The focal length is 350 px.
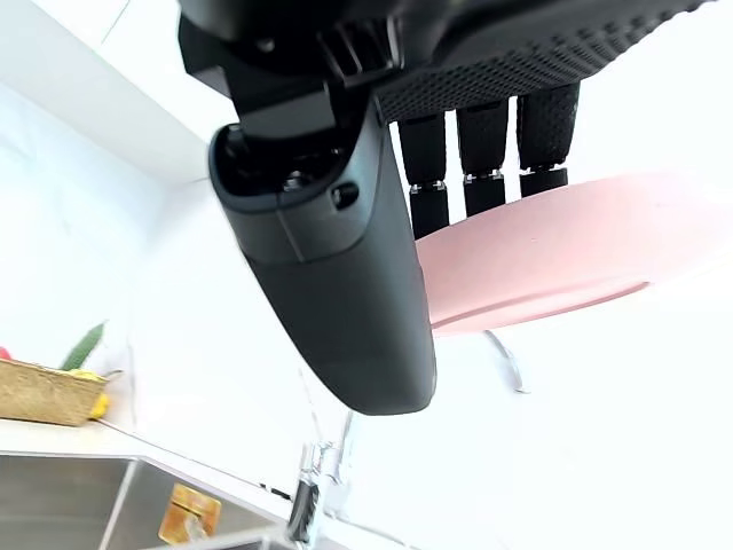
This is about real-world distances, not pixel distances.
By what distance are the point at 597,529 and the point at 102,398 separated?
81.5cm

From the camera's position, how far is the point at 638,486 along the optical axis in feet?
1.283

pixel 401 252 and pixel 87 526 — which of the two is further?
pixel 87 526

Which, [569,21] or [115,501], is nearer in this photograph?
[569,21]

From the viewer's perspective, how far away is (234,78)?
0.045 metres

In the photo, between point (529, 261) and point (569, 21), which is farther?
point (529, 261)

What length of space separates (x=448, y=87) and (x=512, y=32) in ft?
0.078

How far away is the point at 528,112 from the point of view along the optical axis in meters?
0.096

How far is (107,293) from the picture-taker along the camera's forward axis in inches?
34.16

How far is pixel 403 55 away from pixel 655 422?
21.36 inches

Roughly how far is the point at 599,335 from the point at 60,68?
115.4 centimetres

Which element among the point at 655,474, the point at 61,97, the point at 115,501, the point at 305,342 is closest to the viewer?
the point at 305,342

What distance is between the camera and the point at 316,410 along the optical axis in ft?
1.744

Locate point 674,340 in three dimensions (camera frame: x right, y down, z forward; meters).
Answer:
(0.403, 0.082, 0.460)

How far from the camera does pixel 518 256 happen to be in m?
0.094

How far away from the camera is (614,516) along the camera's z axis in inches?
15.06

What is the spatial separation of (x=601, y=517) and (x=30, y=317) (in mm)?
1086

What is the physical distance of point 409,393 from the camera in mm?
90

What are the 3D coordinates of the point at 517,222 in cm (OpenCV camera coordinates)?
(3.9, -1.5, 9.2)

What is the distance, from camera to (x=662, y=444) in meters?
0.405

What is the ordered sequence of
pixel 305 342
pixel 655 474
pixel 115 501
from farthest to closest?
pixel 115 501 → pixel 655 474 → pixel 305 342

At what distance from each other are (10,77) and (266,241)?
113.0 cm

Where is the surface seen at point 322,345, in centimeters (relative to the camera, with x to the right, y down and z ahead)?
(-1.1, 1.4, 7.4)
